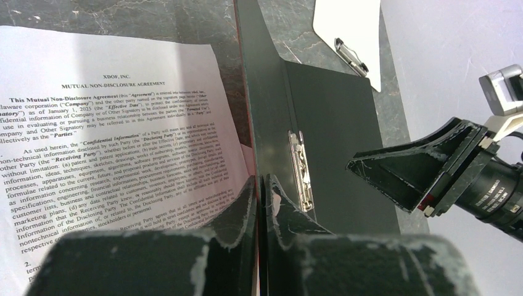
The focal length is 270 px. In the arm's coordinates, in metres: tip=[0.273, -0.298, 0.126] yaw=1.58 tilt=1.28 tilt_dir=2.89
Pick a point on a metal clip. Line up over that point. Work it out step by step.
Metal clip: pixel (302, 176)
Spot straight below the gripper: (179, 200)
Error right in the image ≈ 0.144 m
Error up in the image ≈ 0.037 m
Image right, in the arm's axes = (cos(yaw), sin(yaw)) = (cos(1.58), sin(1.58)) = (-0.009, 1.000)
Image up, in the arm's axes = (-sin(yaw), cos(yaw)) = (-1.000, -0.009)
Move = error right × image right + error up × image up = 0.144 × (-0.009, 1.000) + 0.037 × (-1.000, -0.009) = (-0.038, 0.144) m
Target = tip + move = (0.273, -0.298) + (-0.038, 0.144) = (0.235, -0.154) m
Length of the move = √((-0.038)² + 0.144²) = 0.149 m
Lined up already (within 0.02 m)? 0.149 ≥ 0.02, so no
